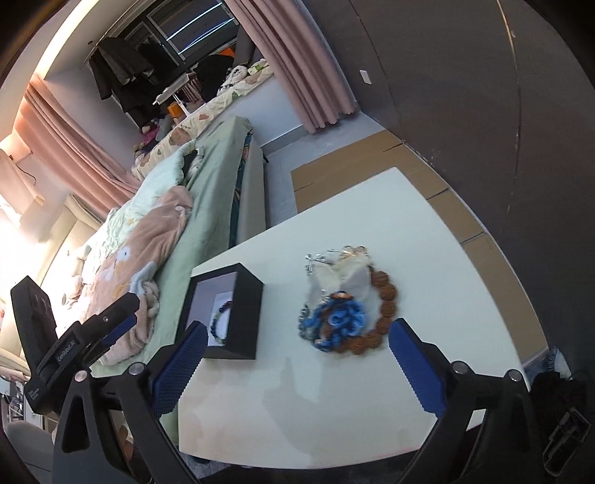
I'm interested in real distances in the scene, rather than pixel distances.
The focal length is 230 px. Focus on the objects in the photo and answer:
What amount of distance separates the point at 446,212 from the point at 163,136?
2.441 metres

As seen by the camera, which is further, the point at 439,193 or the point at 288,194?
the point at 288,194

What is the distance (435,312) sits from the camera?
0.197 meters

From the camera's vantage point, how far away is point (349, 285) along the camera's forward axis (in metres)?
0.241

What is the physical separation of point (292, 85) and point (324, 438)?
1.681 m

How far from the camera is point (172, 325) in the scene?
1.311ft

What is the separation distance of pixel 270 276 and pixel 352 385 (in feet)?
0.650

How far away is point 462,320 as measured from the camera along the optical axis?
0.175 m

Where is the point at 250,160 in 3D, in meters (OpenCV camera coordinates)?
(-0.262, -0.533, 1.201)

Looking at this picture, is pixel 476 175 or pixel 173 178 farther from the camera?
pixel 173 178

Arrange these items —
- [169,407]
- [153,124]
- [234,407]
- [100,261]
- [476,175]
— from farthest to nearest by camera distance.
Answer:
[153,124] > [100,261] > [476,175] > [234,407] > [169,407]

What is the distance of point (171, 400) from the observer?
6.4cm

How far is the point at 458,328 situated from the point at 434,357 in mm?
151

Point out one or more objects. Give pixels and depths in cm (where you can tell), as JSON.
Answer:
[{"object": "brown bead bracelet", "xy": [387, 294]}, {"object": "box", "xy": [244, 309], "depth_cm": 28.2}]

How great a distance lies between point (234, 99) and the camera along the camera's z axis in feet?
4.480

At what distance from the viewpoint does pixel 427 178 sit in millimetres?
855

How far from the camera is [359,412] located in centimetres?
18.0

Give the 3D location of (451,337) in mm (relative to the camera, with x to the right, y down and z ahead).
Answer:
(149, 79, 175)
